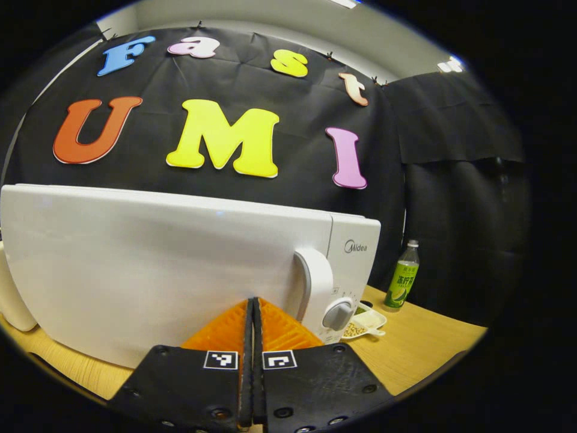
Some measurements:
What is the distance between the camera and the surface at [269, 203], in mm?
570mm.
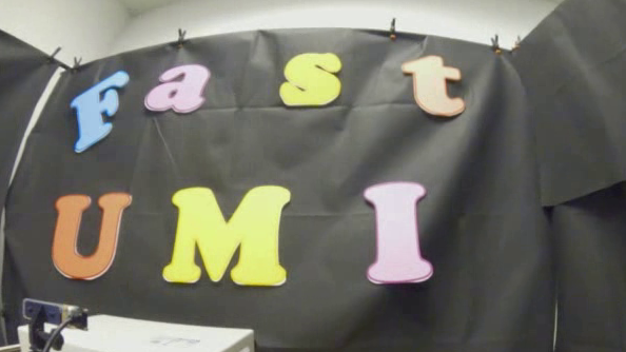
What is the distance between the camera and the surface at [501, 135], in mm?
841mm.
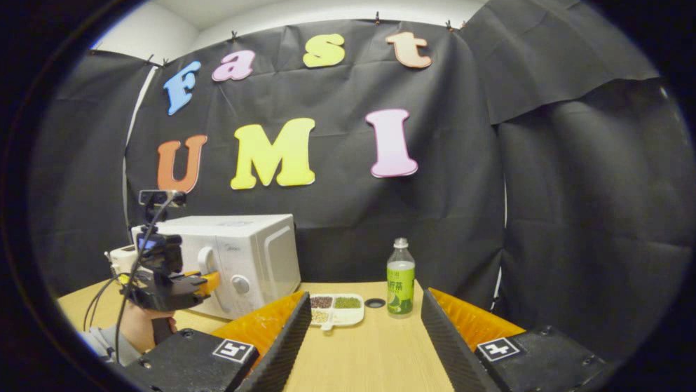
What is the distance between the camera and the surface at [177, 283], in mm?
260mm.
